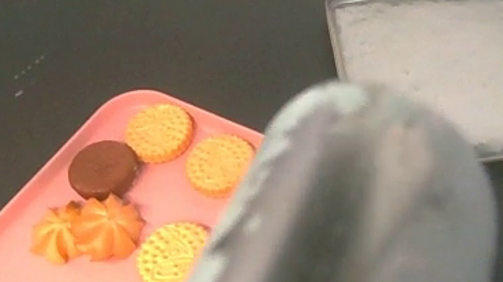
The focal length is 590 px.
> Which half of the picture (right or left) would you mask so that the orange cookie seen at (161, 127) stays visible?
right
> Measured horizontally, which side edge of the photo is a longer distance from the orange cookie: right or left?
right
